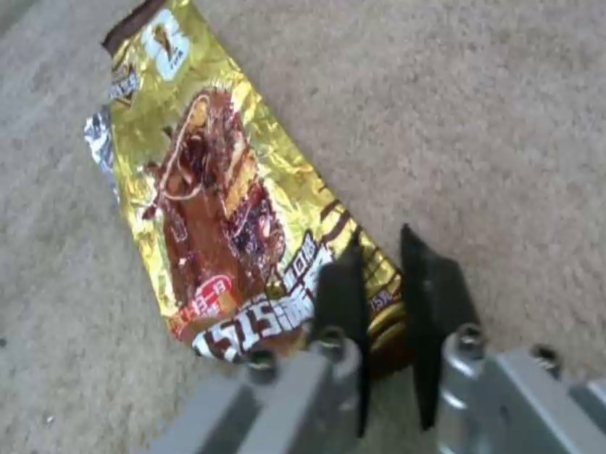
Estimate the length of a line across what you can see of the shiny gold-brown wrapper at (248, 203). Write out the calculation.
Physical span ≈ 7.6 cm
Endpoints: (151, 279), (306, 159)
Span in the image = √((306 - 151)² + (279 - 159)²) = 196 px
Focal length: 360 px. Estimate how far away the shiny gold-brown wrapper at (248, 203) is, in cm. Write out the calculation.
Distance from the camera = focal length · physical span / span in the image = 360 · 7.6 / 196 = 14.0 cm
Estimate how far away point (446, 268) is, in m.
0.103
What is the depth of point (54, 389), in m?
0.155
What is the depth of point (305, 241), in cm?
12.9
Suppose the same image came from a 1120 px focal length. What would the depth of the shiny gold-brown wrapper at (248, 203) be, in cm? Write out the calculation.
Distance from the camera = focal length · physical span / span in the image = 1120 · 7.6 / 196 = 43.4 cm
